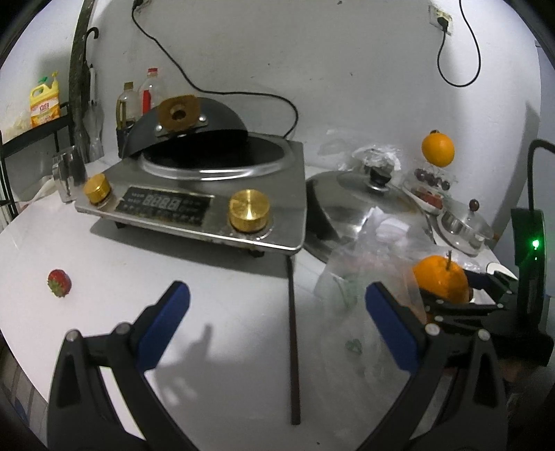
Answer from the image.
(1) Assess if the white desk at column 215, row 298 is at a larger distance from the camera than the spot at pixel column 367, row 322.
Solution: Yes
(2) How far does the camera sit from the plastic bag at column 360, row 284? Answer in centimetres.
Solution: 16.3 cm
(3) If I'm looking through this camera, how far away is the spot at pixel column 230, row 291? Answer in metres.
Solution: 0.221 m
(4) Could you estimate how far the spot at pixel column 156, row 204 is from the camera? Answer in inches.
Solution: 8.5 in
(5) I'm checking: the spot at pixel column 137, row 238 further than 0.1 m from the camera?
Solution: Yes
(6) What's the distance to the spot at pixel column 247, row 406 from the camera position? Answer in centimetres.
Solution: 12.2 cm
